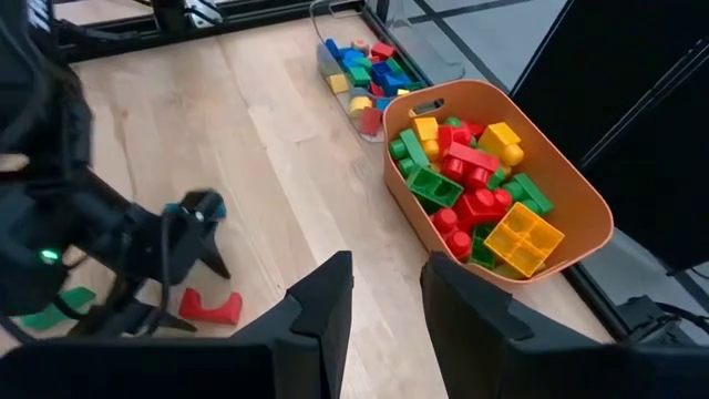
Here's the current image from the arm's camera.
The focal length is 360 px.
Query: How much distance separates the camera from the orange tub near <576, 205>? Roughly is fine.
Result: Approximately 44 cm
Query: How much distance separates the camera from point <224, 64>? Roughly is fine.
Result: Approximately 65 cm
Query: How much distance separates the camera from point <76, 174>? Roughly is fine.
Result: Approximately 27 cm
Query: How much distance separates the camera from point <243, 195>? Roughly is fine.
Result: Approximately 51 cm
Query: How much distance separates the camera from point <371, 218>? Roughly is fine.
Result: Approximately 51 cm
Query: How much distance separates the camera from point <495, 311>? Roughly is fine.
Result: Approximately 7 cm
